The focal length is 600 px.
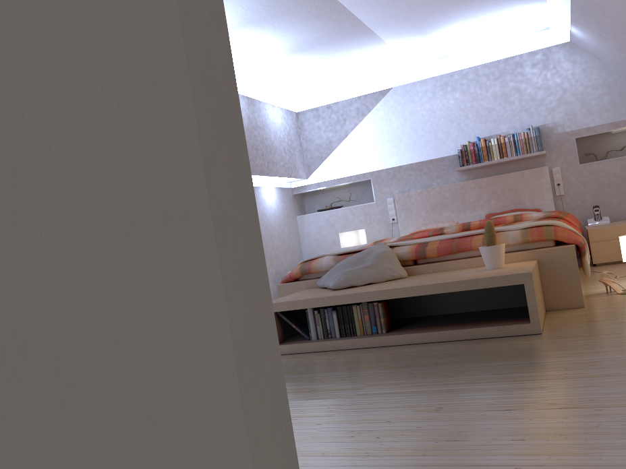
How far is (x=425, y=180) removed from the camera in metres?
6.76

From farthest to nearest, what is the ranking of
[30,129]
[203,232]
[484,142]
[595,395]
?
[484,142] > [595,395] > [30,129] > [203,232]

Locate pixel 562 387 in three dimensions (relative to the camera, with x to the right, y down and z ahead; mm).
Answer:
(841, 518, 2024)

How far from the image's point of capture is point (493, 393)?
6.82ft

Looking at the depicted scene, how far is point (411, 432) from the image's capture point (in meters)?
1.83

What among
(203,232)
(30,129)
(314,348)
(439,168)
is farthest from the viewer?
(439,168)

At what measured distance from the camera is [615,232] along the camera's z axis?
520 centimetres

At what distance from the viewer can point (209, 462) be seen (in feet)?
4.39

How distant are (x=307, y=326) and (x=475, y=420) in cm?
183

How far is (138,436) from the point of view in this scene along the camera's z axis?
141cm

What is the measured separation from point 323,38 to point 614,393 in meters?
4.19

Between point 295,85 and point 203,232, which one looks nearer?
point 203,232

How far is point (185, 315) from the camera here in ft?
4.40

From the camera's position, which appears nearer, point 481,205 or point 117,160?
point 117,160

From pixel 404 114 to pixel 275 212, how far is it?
1.85 m

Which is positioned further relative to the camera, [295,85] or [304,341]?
[295,85]

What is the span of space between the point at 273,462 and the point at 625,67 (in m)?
5.67

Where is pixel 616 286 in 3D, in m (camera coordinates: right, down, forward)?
(1.88, 0.32, 3.72)

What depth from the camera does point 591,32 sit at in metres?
5.33

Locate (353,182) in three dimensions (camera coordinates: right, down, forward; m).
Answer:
(0.47, -0.62, 7.09)

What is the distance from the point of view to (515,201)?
20.7 feet

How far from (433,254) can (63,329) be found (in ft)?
8.88

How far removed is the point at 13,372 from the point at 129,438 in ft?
1.30
